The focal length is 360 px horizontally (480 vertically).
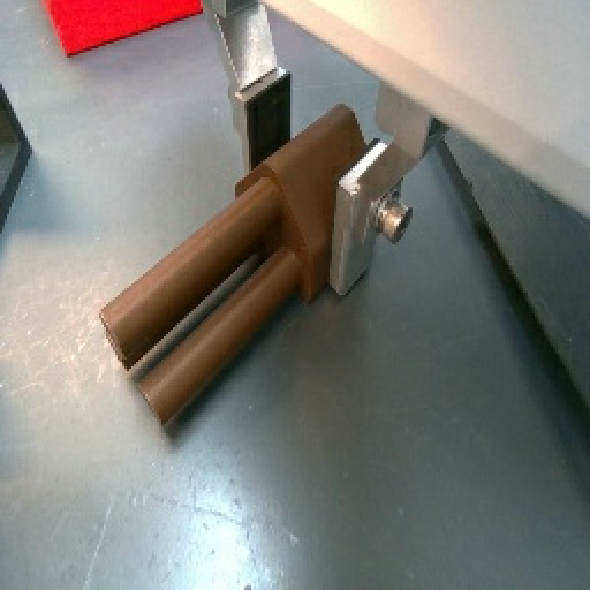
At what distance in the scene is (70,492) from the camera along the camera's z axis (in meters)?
0.104

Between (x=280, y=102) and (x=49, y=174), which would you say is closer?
(x=280, y=102)

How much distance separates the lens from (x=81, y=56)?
235mm

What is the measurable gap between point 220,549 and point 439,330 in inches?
3.57

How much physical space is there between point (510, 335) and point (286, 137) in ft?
0.341

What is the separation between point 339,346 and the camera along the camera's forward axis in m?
0.127

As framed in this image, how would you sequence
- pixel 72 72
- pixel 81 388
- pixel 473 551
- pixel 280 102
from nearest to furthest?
1. pixel 473 551
2. pixel 81 388
3. pixel 280 102
4. pixel 72 72

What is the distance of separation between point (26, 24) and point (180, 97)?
0.494 feet

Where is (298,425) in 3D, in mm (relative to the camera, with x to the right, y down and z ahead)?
(3, 31, 113)

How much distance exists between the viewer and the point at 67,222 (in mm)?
158

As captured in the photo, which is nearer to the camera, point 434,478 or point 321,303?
point 434,478

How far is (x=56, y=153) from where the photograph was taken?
7.23 inches

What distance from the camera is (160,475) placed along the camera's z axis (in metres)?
0.106

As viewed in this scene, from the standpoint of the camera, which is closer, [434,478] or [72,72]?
[434,478]

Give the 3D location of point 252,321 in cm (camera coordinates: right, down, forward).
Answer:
(-1.2, 0.7, 12.2)

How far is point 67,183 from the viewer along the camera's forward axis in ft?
0.564

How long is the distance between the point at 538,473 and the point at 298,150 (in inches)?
4.19

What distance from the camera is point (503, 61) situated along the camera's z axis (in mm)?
60

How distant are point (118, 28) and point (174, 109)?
0.280 ft

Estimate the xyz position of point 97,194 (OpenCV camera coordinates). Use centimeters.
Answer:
(-8.9, -3.5, 16.8)

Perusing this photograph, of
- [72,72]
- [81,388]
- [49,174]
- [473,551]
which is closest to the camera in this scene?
[473,551]

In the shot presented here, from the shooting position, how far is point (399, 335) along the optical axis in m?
0.129

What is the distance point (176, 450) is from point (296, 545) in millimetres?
41
